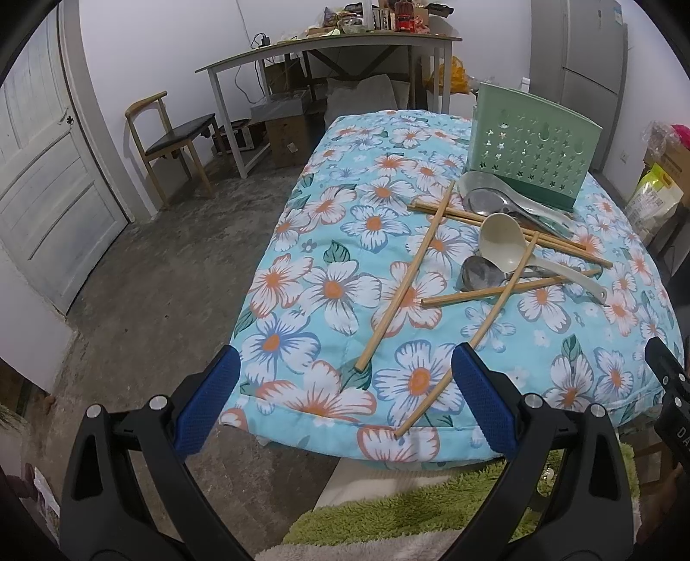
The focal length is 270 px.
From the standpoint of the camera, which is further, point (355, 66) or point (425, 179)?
point (355, 66)

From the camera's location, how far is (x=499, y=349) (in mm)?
172

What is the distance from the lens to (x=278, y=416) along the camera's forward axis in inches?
5.91

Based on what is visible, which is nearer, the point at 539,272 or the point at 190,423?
the point at 190,423

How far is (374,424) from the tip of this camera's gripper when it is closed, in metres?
0.07

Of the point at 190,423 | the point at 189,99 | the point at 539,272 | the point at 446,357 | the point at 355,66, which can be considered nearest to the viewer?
the point at 190,423

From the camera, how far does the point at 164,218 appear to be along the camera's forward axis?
1.28m

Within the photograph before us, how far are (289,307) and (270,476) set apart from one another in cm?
55.6

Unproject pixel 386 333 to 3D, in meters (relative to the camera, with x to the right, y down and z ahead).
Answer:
(0.030, 0.044, 0.198)

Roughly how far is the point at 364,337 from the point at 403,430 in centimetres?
7.6

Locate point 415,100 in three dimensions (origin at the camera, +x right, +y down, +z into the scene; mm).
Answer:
(448, -1132, 1415)

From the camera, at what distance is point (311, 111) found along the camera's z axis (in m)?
1.25

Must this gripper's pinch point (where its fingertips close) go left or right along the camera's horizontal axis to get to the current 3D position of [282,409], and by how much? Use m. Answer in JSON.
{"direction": "left", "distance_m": 0.042}

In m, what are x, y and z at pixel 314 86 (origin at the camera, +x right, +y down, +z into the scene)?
(-0.265, -1.537, 1.757)

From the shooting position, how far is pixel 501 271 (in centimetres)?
21.8

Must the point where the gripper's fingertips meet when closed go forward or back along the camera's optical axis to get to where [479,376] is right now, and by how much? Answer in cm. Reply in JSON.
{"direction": "back", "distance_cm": 5.0}

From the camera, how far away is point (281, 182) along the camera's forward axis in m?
1.32

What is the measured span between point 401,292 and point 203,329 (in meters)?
0.80

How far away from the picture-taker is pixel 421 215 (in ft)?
0.91

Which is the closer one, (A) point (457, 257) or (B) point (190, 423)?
(B) point (190, 423)

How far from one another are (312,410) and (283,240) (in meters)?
0.18

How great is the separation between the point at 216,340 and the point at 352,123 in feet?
2.40

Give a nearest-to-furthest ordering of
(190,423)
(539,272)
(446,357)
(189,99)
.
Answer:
(190,423)
(446,357)
(539,272)
(189,99)

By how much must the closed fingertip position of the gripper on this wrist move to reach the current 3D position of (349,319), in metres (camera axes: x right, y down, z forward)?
(0.002, 0.000, 0.073)

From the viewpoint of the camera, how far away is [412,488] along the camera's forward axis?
0.15m

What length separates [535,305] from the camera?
0.19m

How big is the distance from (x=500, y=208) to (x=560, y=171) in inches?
5.32
